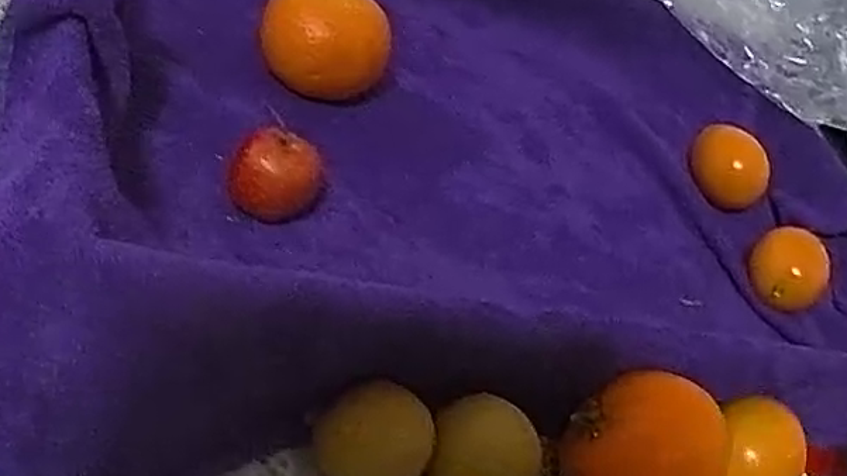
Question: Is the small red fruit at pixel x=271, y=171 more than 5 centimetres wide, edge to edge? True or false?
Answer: False.

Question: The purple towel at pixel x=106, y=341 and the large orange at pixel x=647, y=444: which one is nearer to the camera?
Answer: purple towel

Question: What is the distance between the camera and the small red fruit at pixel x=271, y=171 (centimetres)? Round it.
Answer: 21

